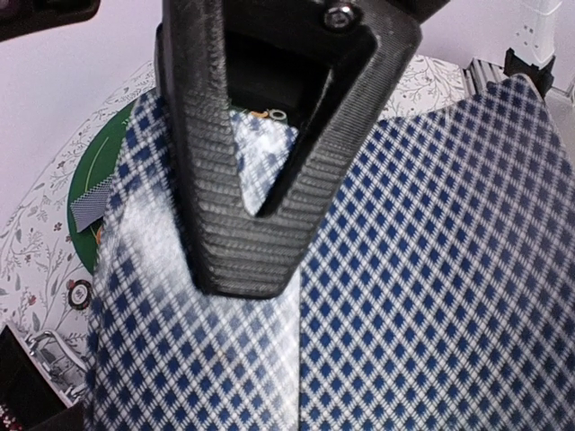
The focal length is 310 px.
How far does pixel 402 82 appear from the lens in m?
0.507

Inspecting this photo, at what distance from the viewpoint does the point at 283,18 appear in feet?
0.192

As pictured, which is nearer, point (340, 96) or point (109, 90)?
point (340, 96)

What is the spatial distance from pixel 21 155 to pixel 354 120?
577 mm

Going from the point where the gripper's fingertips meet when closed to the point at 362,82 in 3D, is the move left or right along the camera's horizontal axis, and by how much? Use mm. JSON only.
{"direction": "right", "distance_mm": 16}

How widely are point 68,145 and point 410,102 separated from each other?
0.626 m

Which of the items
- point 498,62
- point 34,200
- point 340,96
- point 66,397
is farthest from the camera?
point 498,62

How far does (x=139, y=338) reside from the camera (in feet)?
0.141

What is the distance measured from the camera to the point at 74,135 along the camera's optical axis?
0.488 metres

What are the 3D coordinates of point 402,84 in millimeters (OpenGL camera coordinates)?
(215, 232, -501)

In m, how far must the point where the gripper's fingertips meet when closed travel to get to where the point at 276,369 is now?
0.048

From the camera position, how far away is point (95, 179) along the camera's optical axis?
0.413 meters

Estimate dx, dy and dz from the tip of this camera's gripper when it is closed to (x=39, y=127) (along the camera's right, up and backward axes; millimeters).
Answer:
(-438, 201, -318)

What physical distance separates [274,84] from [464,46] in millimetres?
734

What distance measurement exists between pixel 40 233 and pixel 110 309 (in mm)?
473

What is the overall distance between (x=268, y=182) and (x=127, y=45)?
0.695 meters

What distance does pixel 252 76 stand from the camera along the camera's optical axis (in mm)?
82

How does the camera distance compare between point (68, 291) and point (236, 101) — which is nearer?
point (236, 101)

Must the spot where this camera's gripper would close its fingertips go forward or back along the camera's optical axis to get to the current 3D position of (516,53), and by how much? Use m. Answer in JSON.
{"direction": "forward", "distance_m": 0.244}

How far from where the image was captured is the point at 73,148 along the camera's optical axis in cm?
46.5

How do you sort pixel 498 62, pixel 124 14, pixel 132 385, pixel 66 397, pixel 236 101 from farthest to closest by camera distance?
pixel 498 62, pixel 124 14, pixel 66 397, pixel 236 101, pixel 132 385

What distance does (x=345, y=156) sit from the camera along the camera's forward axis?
6.2 cm

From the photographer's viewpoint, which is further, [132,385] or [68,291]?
[68,291]

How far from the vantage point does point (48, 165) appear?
447 mm

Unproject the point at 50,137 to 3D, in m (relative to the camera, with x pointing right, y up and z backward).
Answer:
(-0.432, 0.136, -0.440)

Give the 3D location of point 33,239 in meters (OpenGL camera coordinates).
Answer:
(-0.387, -0.042, -0.360)
